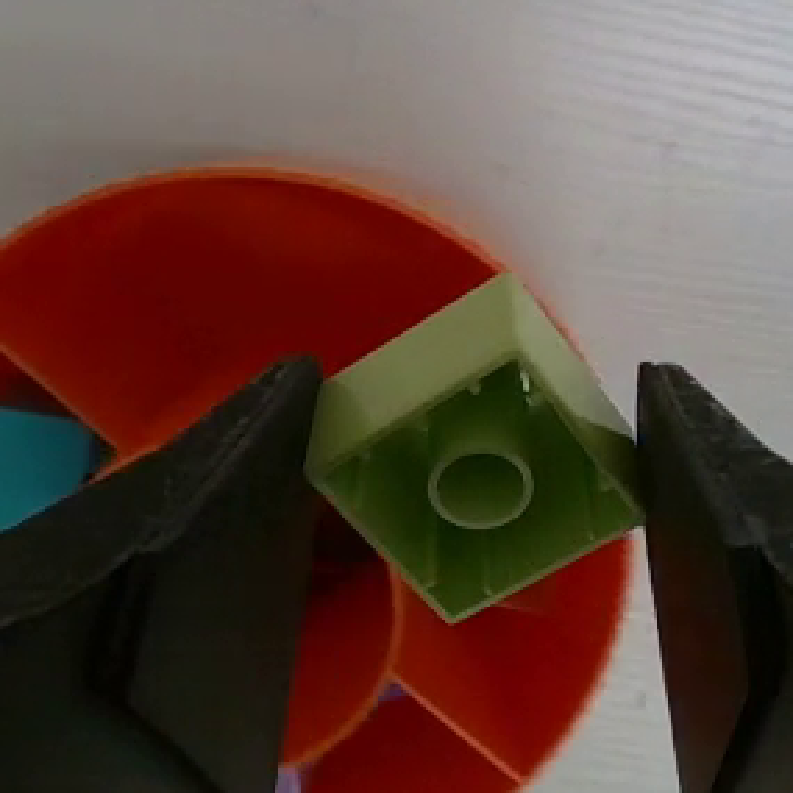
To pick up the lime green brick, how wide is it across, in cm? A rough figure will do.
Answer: 3 cm
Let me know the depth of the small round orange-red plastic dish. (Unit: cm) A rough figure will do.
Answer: 23 cm
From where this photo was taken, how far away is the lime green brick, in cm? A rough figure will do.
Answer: 13 cm
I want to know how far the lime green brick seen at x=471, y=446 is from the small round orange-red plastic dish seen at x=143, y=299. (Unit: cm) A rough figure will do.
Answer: 12 cm
